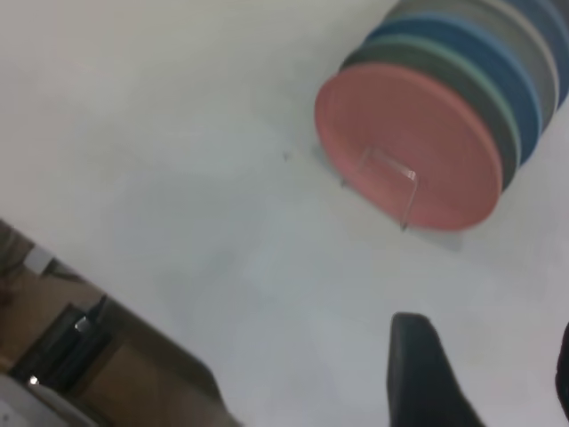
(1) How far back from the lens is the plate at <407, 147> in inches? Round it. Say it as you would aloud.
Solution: Twenty inches
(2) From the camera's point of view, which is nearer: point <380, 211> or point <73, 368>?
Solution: Point <380, 211>
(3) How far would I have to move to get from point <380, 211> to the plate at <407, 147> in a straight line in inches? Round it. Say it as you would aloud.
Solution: Four inches
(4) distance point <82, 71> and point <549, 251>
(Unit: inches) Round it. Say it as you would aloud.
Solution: Twenty-three inches
